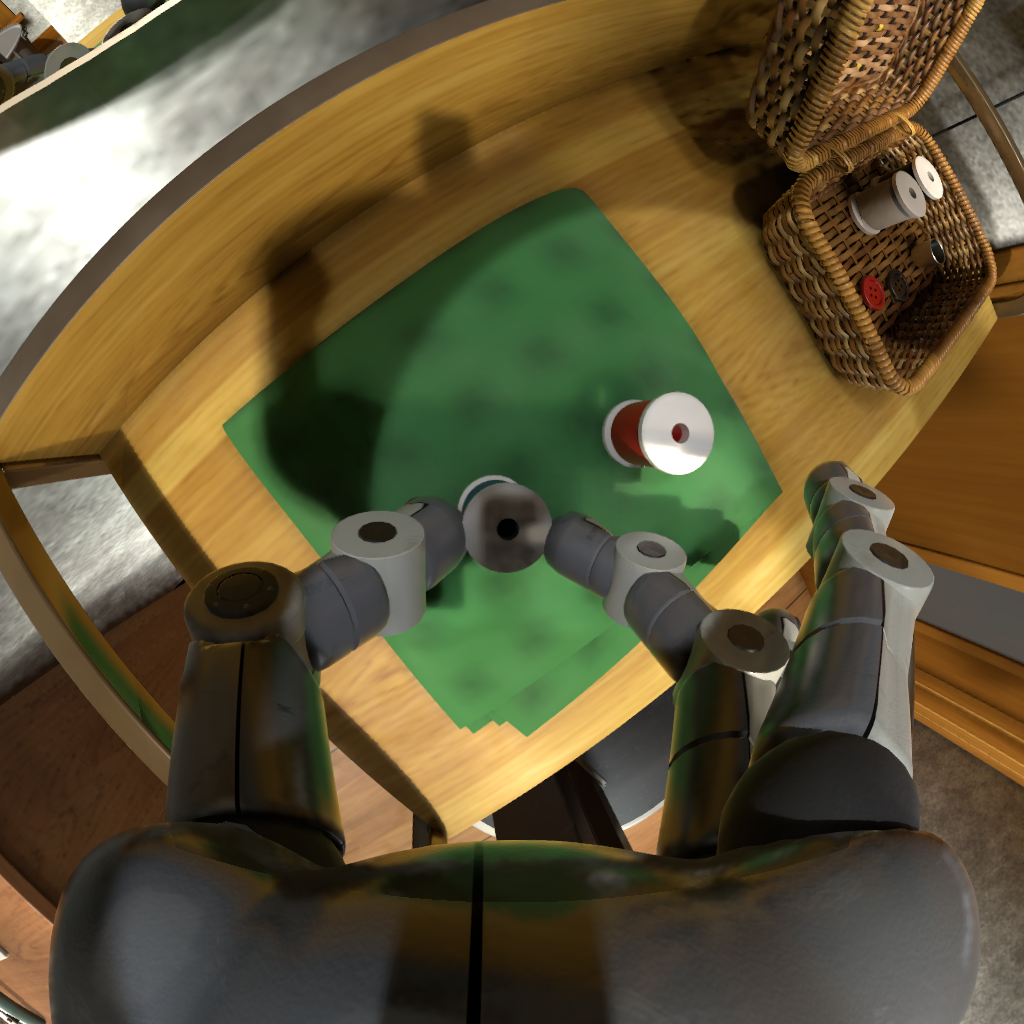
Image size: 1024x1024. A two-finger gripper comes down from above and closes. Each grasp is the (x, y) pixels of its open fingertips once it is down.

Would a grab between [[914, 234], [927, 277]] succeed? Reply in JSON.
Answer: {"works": true}

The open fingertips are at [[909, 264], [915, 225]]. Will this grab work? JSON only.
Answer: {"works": false, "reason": "slips"}

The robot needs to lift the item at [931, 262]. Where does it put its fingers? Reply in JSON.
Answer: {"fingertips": [[917, 275], [926, 238]]}

